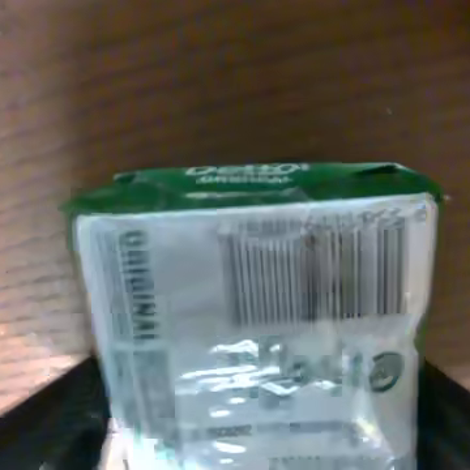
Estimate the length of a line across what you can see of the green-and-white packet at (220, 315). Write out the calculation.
Physical span ≈ 5.0 cm
Edges: (90, 315), (424, 315)
Apparent span = 424 − 90 = 334 px
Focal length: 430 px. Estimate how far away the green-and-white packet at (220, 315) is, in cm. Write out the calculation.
Distance from the camera = focal length × physical span ÷ apparent span = 430 × 5.0 ÷ 334 = 6.4 cm
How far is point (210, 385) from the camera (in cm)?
6.7
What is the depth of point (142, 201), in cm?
6.2
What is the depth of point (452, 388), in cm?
7.5
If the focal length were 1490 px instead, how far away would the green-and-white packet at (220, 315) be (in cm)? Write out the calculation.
Distance from the camera = focal length × physical span ÷ apparent span = 1490 × 5.0 ÷ 334 = 22.3 cm
